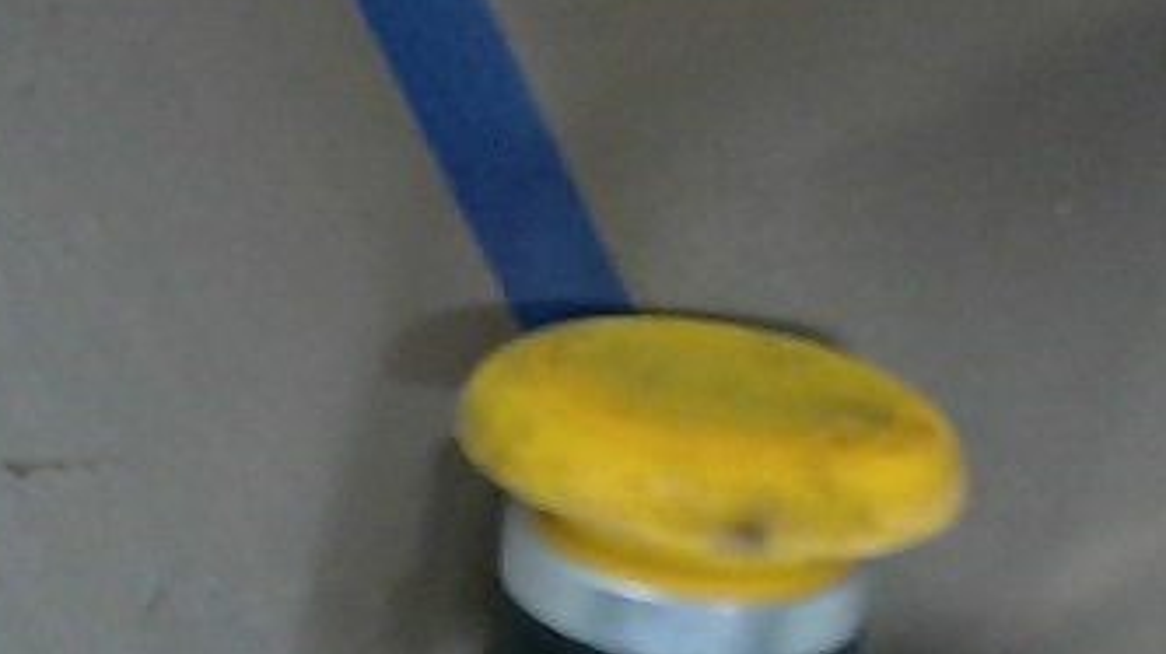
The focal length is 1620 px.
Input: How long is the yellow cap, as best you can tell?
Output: about 3.8 cm
